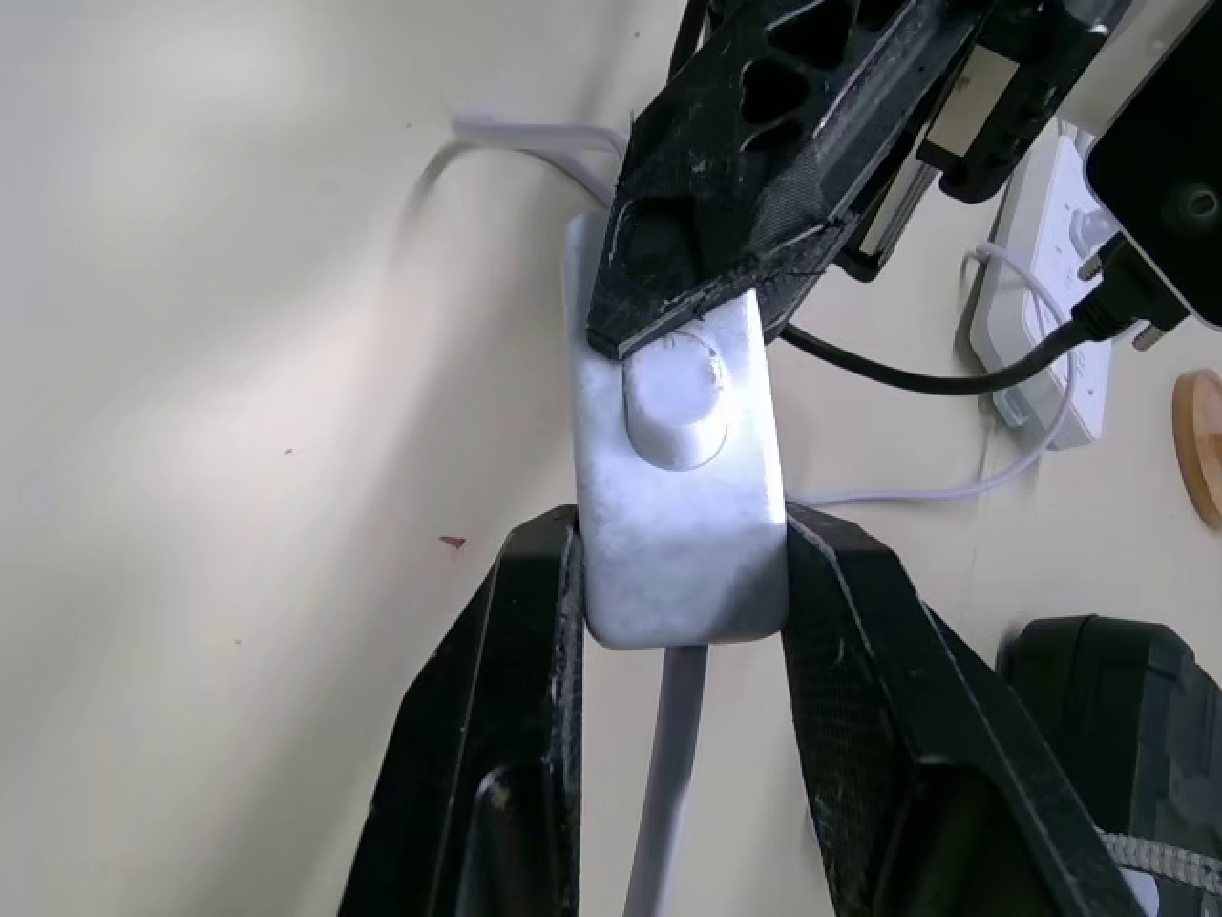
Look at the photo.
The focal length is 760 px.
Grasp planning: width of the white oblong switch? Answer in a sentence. The white oblong switch has a width of 13 mm.
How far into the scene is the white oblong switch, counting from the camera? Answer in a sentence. The range from the camera to the white oblong switch is 87 mm.
